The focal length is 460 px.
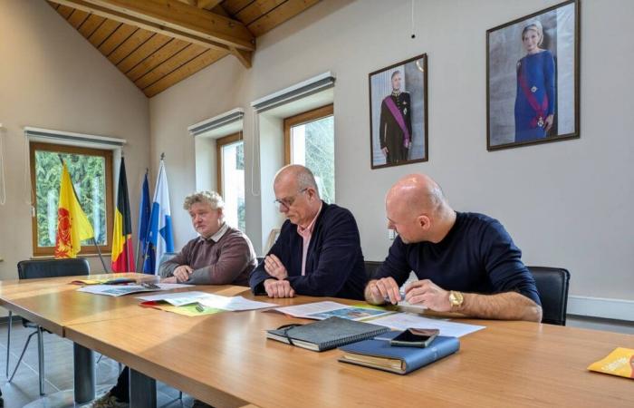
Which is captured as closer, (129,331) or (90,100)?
(129,331)

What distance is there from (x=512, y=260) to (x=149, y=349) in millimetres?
1012

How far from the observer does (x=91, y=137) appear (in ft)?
16.5

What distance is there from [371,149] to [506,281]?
1.91m

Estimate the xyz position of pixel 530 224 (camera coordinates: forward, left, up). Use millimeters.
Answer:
(2330, -1070, -102)

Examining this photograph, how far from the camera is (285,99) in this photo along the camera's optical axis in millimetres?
3719

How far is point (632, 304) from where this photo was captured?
1.95 meters

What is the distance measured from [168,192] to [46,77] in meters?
1.68

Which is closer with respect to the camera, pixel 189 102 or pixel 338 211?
pixel 338 211

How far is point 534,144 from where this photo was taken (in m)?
2.29

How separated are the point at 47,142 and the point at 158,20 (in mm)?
2267

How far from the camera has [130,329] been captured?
1.23 meters

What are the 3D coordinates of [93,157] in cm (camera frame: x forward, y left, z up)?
(537, 258, 54)

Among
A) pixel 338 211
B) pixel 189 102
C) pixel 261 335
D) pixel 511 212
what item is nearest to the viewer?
pixel 261 335

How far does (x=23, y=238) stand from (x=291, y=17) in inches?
133

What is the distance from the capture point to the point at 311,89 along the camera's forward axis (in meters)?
3.51

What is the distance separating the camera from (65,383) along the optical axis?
2689mm

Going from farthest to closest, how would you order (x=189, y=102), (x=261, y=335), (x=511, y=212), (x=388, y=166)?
1. (x=189, y=102)
2. (x=388, y=166)
3. (x=511, y=212)
4. (x=261, y=335)

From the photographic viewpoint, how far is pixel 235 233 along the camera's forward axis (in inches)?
98.6

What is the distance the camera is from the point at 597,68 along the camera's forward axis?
2080mm

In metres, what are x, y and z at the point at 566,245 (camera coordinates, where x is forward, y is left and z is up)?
(2.20, -1.18, -0.19)

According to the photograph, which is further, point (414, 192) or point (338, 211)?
point (338, 211)

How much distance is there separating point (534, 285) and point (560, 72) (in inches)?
51.8
